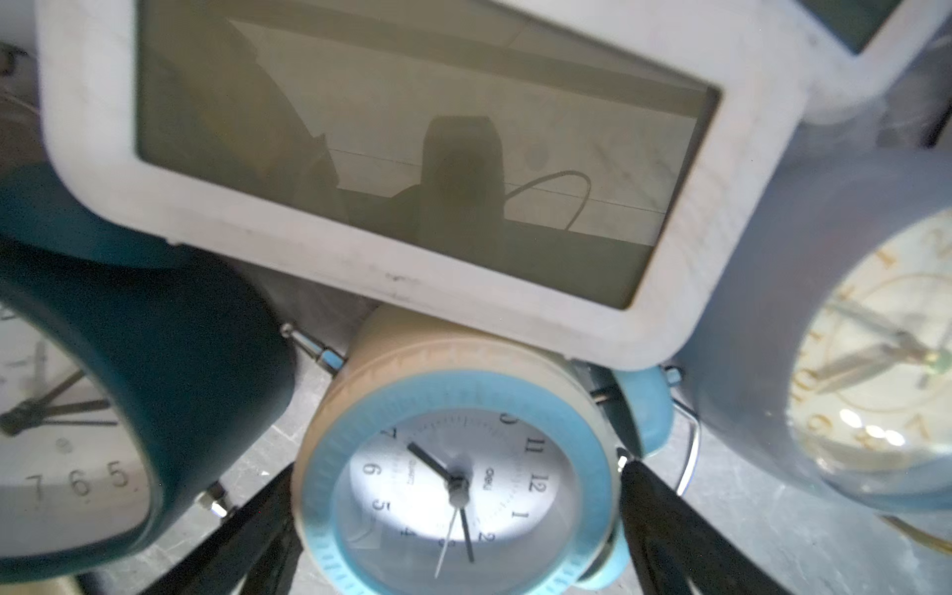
1. Shift the hand to face the dark teal clock at (154, 371): how much over and up or down? Write numbers in words.
Seven centimetres left / four centimetres up
2. Shift the hand to face the pale blue clock at (849, 360): how much over and up or down? Write numbers in words.
Nine centimetres right / four centimetres up
3. Shift the hand to face the white rectangular clock at (411, 170): how much over and up or down? Write numbers in words.
One centimetre left / eight centimetres up
4. fingertips to the white rectangular clock at (411, 170), forward component along the tool axis only? Write numbers in words.
One centimetre
